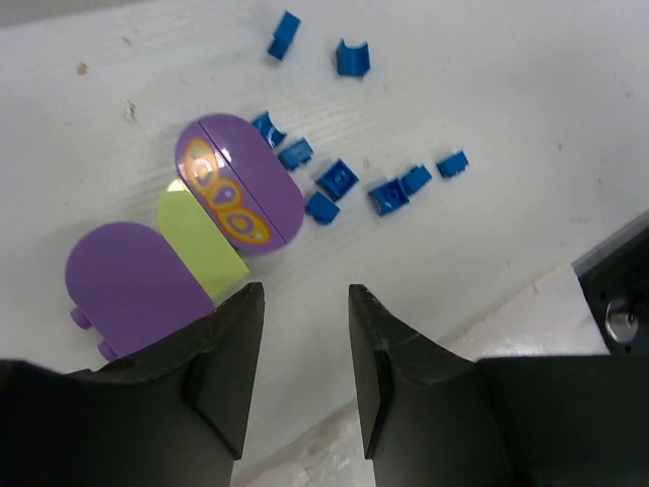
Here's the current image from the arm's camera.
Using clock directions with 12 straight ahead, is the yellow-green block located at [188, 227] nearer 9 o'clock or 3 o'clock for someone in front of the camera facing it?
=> 3 o'clock
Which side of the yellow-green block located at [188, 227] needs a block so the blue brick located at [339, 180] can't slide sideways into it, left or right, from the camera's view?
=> right
